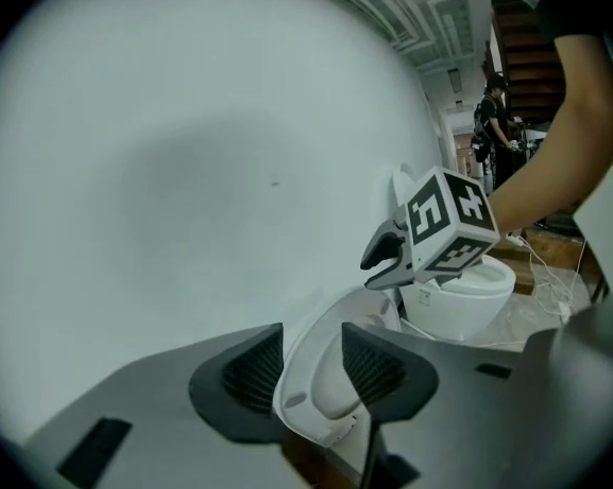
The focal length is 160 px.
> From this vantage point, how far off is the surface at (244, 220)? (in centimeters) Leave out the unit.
38.4
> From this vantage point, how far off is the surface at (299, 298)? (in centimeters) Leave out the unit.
50.1
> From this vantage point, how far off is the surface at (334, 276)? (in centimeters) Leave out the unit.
59.2
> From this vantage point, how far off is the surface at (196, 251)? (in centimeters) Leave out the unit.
32.3
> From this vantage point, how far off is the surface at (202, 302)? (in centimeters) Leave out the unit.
33.6
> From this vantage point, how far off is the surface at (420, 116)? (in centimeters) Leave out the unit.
125.9
